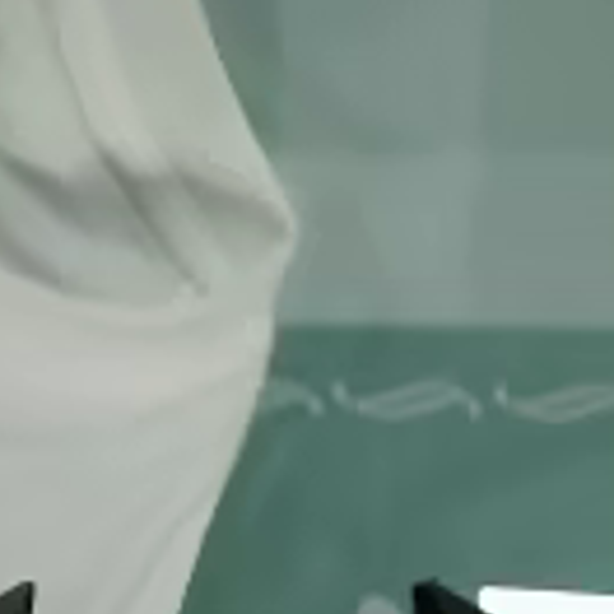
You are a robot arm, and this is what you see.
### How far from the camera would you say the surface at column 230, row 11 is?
8.6 in

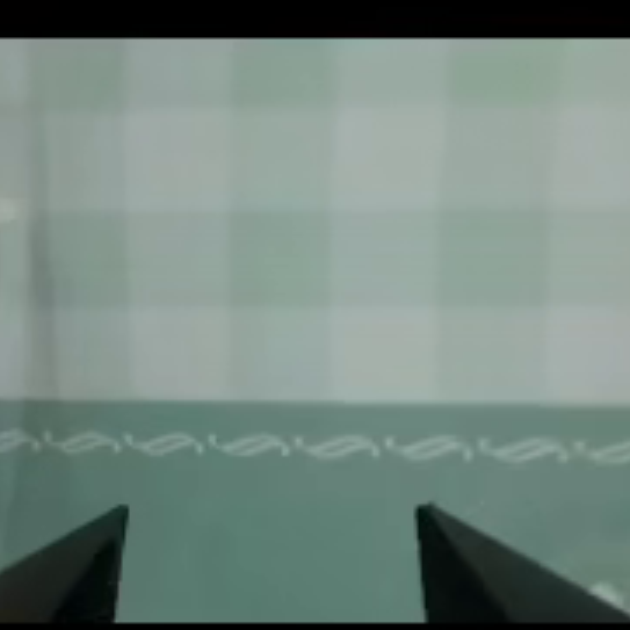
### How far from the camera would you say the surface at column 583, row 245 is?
11.8 in

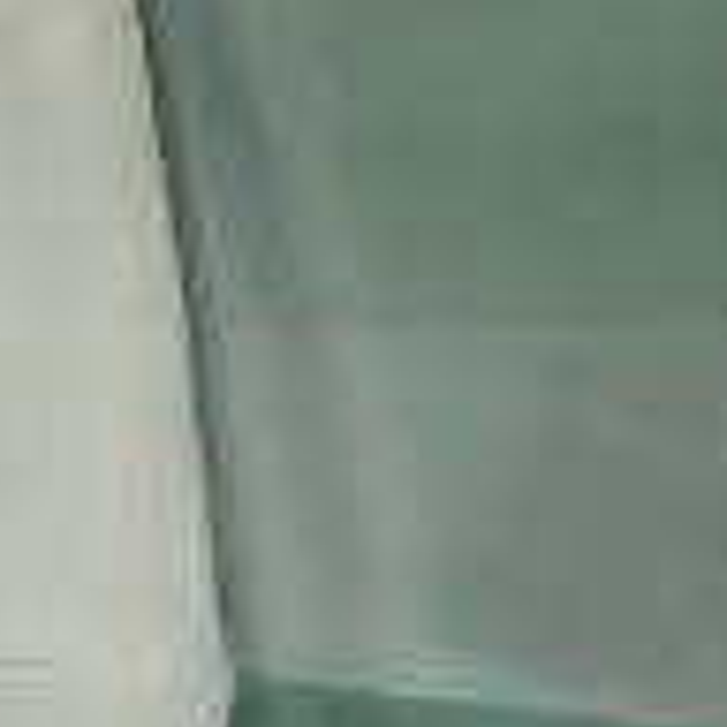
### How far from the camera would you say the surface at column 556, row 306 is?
6.2 in

